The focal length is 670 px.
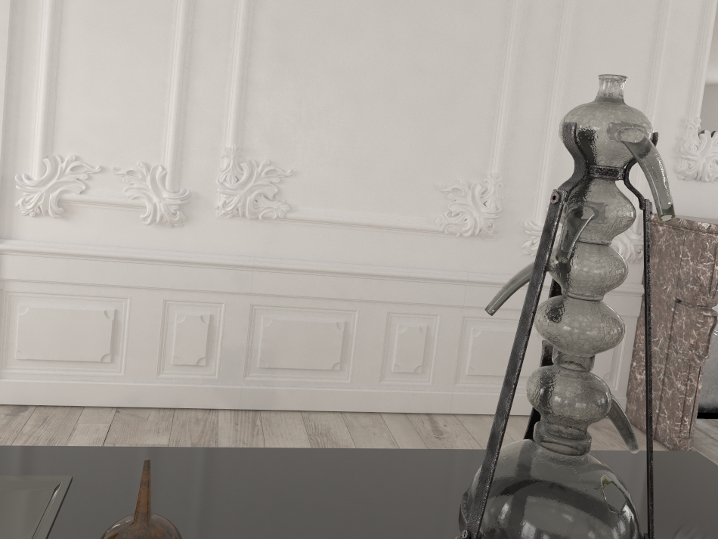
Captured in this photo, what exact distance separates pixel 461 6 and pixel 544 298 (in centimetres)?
168

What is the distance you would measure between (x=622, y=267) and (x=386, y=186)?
2.79 m

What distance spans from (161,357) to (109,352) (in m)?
0.25

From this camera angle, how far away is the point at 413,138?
3496 mm

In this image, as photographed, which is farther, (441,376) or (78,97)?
(441,376)

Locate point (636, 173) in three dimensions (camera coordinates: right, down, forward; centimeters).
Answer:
(160, -55, 380)

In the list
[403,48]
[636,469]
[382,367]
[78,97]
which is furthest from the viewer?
[382,367]

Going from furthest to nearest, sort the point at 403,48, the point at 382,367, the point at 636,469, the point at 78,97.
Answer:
the point at 382,367, the point at 403,48, the point at 78,97, the point at 636,469

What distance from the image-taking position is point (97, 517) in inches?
37.3

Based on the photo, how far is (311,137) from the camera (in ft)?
11.1

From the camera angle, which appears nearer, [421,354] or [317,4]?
[317,4]

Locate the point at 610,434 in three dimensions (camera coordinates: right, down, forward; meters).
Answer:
(1.40, 0.91, 3.81)

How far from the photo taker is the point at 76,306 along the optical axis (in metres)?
3.32

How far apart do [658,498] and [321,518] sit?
59 cm

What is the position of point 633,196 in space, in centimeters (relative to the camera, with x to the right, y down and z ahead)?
(159, -42, 382)

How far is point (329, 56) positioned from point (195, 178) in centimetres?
92

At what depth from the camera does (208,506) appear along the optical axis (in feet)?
3.29

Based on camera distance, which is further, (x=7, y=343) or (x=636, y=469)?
(x=7, y=343)

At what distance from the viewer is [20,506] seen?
95 centimetres

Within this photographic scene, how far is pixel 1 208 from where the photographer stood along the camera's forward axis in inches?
125

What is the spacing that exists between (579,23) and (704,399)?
2.51 m

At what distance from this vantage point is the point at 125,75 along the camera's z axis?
3150 millimetres

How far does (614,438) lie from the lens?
3750mm
